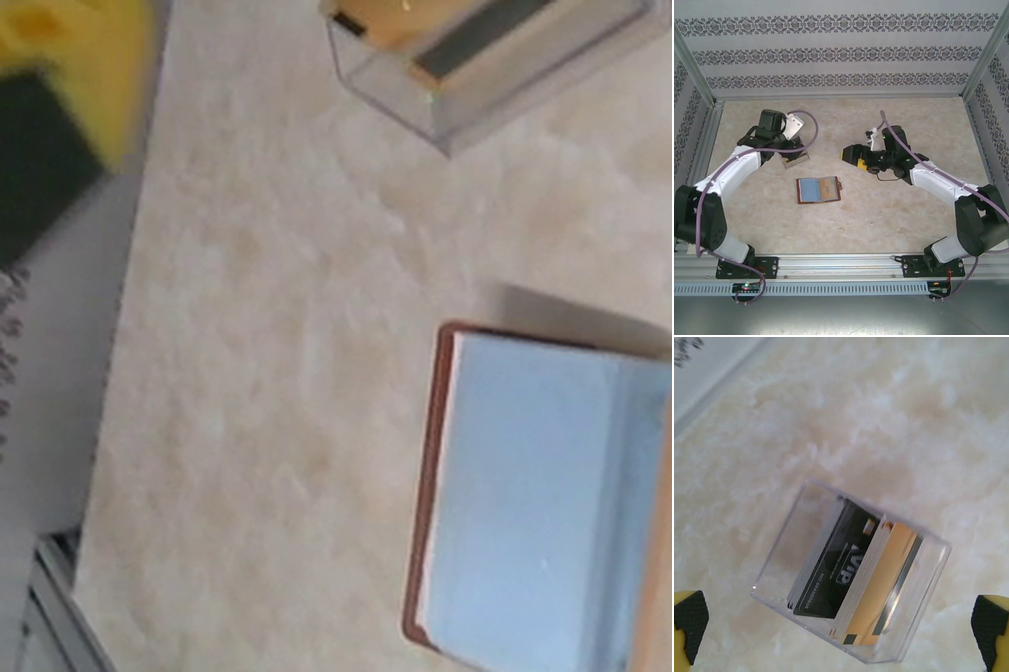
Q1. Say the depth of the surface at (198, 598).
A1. 51.1 cm

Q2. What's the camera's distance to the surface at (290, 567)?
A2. 43.4 cm

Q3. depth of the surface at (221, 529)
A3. 49.5 cm

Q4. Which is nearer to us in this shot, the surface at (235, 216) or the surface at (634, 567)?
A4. The surface at (634, 567)

